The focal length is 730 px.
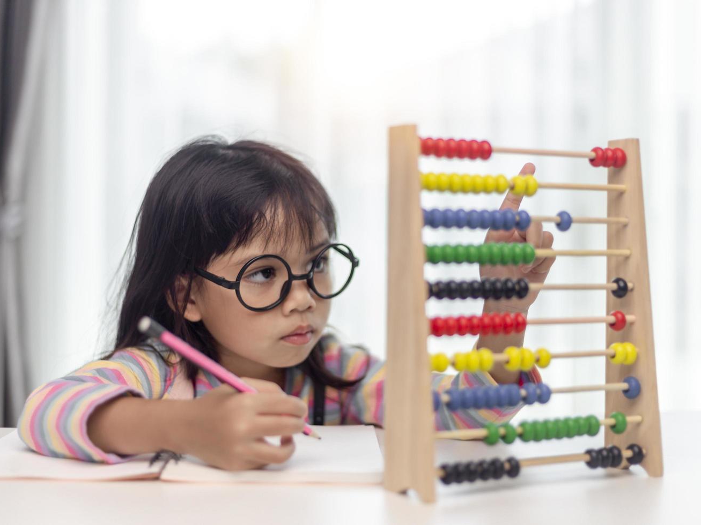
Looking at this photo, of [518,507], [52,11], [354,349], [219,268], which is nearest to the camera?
[518,507]

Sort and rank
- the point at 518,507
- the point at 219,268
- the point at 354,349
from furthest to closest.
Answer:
the point at 354,349 → the point at 219,268 → the point at 518,507

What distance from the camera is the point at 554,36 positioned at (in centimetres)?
288

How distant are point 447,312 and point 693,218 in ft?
3.56

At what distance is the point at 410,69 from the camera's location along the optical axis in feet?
9.30

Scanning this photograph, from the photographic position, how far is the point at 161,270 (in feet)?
3.90

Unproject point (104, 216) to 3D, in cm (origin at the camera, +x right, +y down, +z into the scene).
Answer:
(-94, -18, 282)

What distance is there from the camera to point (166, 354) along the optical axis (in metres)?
1.17

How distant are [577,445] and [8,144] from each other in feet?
7.97

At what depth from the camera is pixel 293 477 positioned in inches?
29.8

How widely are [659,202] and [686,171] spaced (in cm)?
16

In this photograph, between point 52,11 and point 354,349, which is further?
point 52,11

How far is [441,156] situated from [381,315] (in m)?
2.13

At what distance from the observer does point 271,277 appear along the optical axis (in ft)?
3.61

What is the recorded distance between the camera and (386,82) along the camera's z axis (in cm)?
284

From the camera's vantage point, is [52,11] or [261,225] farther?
[52,11]

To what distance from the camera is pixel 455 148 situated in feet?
2.55

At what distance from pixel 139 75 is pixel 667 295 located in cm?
226

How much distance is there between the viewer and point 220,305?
3.69 ft

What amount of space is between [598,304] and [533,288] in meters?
2.22

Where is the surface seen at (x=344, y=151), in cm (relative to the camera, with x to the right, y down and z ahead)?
(-2, -43, 285)

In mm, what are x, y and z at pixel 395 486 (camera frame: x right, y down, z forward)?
(43, 218, 709)

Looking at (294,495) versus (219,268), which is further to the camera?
(219,268)
